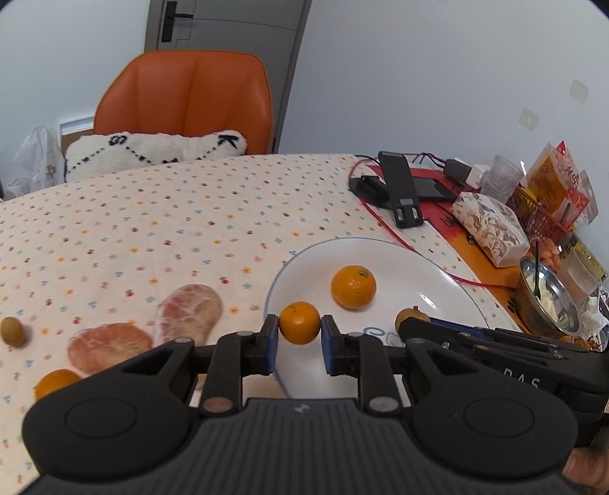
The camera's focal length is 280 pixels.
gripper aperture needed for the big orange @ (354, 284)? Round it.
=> 4 cm.
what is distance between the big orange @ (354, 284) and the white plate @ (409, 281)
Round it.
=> 8 cm.
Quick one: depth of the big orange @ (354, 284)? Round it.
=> 23 cm.
